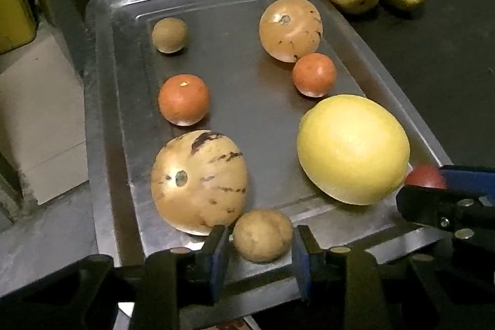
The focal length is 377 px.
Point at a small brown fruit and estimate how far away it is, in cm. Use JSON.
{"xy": [169, 35], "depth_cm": 26.4}
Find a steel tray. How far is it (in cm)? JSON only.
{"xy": [96, 96], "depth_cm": 23.2}
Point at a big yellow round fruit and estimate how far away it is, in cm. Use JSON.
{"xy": [353, 149], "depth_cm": 17.3}
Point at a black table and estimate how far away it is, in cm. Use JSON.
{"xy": [487, 76], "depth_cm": 29.1}
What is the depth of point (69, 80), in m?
1.304
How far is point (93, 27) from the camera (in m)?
0.280
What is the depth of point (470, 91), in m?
0.277
